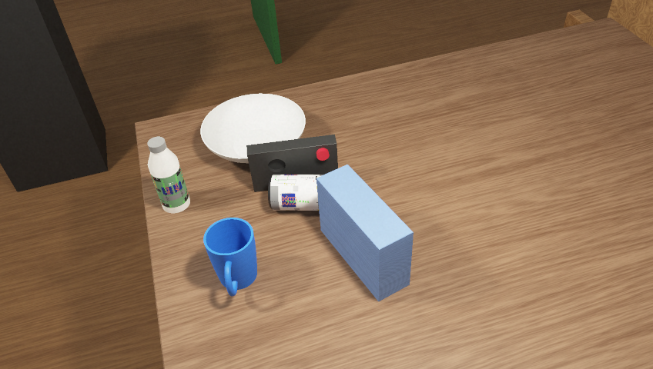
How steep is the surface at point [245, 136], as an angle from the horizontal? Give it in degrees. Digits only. 2
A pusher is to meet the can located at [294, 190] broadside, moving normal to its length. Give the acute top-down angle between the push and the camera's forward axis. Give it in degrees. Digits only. 4
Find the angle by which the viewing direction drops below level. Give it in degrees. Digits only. 44
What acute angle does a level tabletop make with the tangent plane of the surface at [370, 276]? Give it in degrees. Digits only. 90
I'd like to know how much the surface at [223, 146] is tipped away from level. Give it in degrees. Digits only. 33
